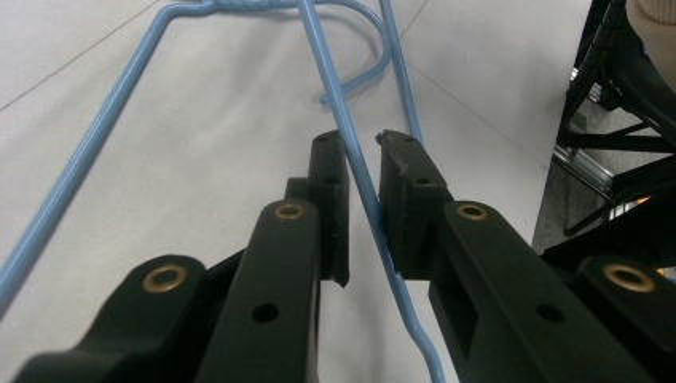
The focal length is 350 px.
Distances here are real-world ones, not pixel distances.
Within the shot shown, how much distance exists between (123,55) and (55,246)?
0.074 m

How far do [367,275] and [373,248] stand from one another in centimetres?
1.1

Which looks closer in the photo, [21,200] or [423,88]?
[21,200]

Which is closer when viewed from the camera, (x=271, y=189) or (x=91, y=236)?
(x=91, y=236)

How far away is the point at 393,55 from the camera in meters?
0.179

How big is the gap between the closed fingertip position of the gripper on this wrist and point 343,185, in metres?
0.021

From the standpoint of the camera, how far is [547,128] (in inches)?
7.85

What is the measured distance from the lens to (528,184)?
0.178 meters

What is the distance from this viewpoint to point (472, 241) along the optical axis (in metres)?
0.068

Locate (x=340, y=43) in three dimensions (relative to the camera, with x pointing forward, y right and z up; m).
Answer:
(0.170, 0.001, 0.073)

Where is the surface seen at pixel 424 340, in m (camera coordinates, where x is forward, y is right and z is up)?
(0.129, 0.032, -0.056)

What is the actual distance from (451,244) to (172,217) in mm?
92

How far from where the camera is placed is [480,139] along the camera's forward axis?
0.178 m

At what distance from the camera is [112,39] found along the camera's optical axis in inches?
5.19

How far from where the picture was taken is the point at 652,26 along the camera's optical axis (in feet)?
0.474

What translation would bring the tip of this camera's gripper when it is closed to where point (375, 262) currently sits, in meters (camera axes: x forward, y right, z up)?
(0.028, 0.010, -0.032)

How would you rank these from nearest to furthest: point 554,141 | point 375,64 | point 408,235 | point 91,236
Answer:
point 408,235 < point 91,236 < point 375,64 < point 554,141

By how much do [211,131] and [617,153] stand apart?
1.572 meters

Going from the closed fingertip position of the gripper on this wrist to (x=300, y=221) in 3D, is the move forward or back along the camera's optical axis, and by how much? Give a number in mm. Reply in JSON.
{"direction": "back", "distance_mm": 33}

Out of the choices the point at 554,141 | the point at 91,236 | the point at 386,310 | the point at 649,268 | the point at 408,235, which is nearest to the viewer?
the point at 649,268

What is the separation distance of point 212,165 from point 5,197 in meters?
0.060

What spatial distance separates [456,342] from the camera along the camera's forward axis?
7.0 cm

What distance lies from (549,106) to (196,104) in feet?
0.649

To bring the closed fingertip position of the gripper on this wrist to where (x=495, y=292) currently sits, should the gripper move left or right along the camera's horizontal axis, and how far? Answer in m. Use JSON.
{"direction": "right", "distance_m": 0.020}

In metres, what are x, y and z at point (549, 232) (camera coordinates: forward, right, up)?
(1.046, 0.642, -0.123)

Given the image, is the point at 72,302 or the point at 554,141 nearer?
the point at 72,302

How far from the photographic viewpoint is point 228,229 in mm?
122
